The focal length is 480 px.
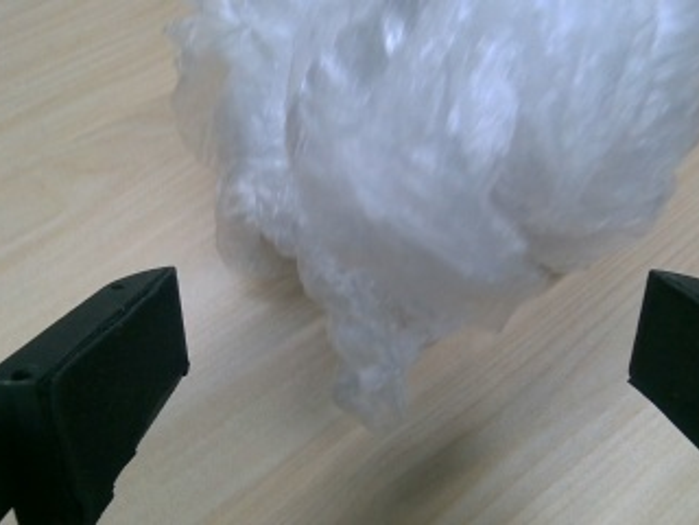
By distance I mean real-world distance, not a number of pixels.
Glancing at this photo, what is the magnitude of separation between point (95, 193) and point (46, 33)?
0.326ft

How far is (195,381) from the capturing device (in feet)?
0.507

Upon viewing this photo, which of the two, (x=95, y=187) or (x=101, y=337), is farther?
(x=95, y=187)

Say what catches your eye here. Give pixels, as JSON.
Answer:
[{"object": "bag", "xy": [448, 165]}]

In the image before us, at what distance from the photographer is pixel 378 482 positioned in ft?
0.452

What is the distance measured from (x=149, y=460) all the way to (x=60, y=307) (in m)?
0.065

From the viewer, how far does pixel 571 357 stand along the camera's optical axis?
0.151m

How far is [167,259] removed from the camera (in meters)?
0.175

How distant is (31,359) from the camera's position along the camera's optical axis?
6.2cm

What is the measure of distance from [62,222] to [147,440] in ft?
0.304

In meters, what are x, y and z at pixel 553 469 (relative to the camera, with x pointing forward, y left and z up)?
(0.137, -0.060, -0.061)

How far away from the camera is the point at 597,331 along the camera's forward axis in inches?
6.07

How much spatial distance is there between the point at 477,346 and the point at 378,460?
48mm

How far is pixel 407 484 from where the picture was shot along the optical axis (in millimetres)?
137

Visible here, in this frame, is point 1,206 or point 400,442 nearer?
point 400,442

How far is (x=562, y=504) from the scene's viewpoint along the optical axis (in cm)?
13.3

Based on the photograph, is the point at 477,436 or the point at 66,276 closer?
the point at 477,436

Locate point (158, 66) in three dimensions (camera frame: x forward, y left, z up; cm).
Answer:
(21.6, 8.6, 8.8)
